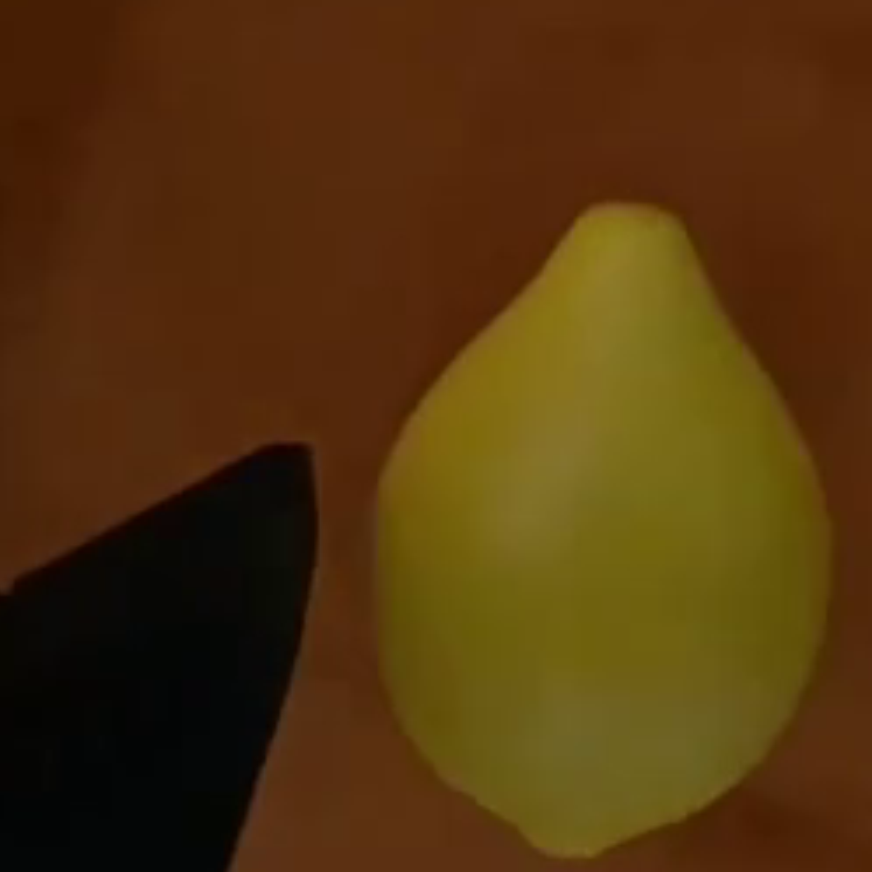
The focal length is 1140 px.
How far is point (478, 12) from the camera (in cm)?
11.7
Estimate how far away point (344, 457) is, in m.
0.132
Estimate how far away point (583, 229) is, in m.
0.112
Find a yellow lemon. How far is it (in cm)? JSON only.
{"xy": [604, 530], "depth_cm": 10.5}
